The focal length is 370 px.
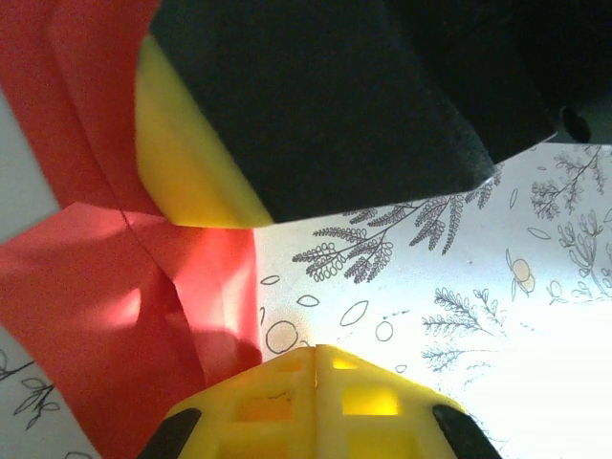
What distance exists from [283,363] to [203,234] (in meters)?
0.04

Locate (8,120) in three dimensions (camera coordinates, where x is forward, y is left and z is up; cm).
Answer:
(8.2, 6.7, 2.5)

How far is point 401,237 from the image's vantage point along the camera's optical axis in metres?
0.12

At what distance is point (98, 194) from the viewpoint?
0.09m

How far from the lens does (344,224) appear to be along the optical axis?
0.373ft

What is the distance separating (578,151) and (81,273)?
0.21m

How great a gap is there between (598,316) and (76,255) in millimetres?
192

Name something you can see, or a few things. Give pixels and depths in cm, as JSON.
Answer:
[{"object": "red paper sheet", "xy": [105, 296], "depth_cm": 8.1}]

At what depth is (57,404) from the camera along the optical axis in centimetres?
7.4

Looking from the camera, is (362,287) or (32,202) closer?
(32,202)

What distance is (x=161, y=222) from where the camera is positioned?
0.09 meters

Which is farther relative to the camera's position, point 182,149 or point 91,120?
point 91,120

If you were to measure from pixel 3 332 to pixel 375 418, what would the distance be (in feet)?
0.24

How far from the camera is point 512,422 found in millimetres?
123

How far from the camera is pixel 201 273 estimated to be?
0.296 feet

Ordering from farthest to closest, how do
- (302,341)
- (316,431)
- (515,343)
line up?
(515,343), (302,341), (316,431)

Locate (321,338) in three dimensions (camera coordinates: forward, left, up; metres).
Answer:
(0.102, -0.003, -0.029)

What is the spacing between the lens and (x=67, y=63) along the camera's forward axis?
8.9cm
